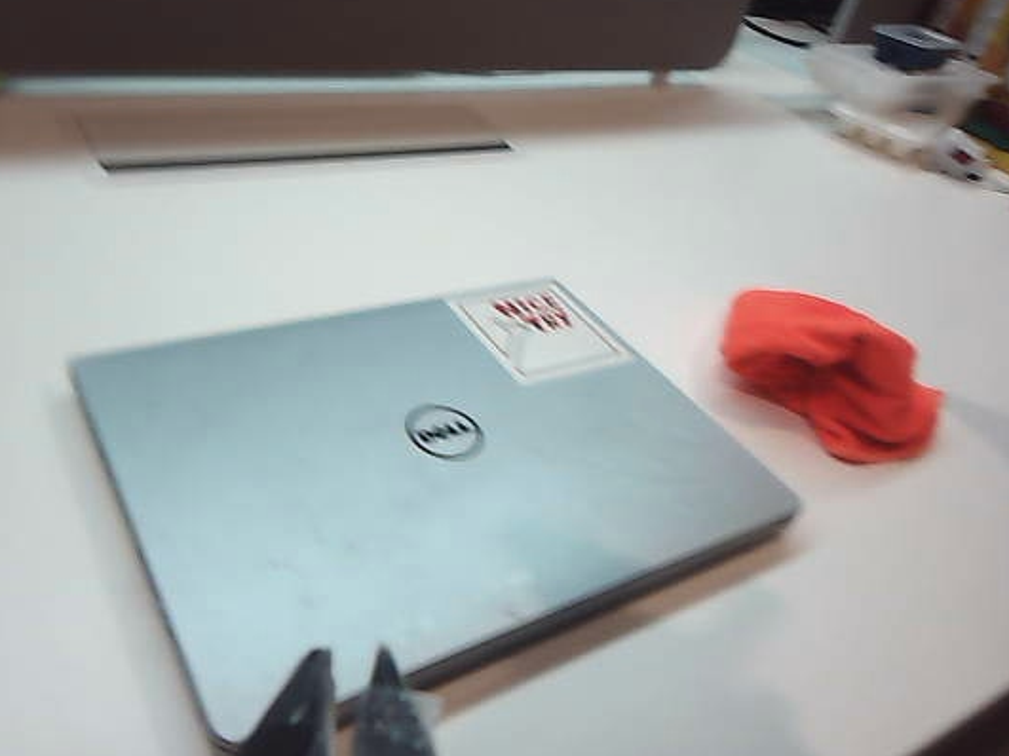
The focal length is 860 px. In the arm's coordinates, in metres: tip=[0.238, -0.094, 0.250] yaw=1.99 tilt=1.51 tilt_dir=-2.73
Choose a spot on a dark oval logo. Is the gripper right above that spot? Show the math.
Dark oval logo: pixel (443, 432)
Where the gripper would land: below the picture
Gap right in the picture ≈ 0.042 m
Gap up in the picture ≈ 0.300 m
Picture right, in the arm's axes = (cos(yaw), sin(yaw)) = (cos(1.99), sin(1.99)) = (-0.407, 0.913)
Picture up, in the arm's axes = (-sin(yaw), cos(yaw)) = (-0.913, -0.407)
Move = gap right × picture right + gap up × picture up = 0.042 × (-0.407, 0.913) + 0.300 × (-0.913, -0.407) = (-0.291, -0.084) m
Target = tip + move = (0.238, -0.094) + (-0.291, -0.084) = (-0.053, -0.178) m
Distance to move = √((-0.291)² + (-0.084)²) = 0.303 m
Lined up (within 0.02 m)? 0.303 ≥ 0.02, so no
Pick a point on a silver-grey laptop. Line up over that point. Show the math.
Silver-grey laptop: pixel (439, 479)
Where the gripper would land: below the picture
Gap right in the picture ≈ 0.041 m
Gap up in the picture ≈ 0.265 m
Picture right, in the arm's axes = (cos(yaw), sin(yaw)) = (cos(1.99), sin(1.99)) = (-0.407, 0.913)
Picture up, in the arm's axes = (-sin(yaw), cos(yaw)) = (-0.913, -0.407)
Move = gap right × picture right + gap up × picture up = 0.041 × (-0.407, 0.913) + 0.265 × (-0.913, -0.407) = (-0.259, -0.070) m
Target = tip + move = (0.238, -0.094) + (-0.259, -0.070) = (-0.021, -0.164) m
Distance to move = √((-0.259)² + (-0.070)²) = 0.268 m
Lined up already (within 0.02 m)? 0.268 ≥ 0.02, so no
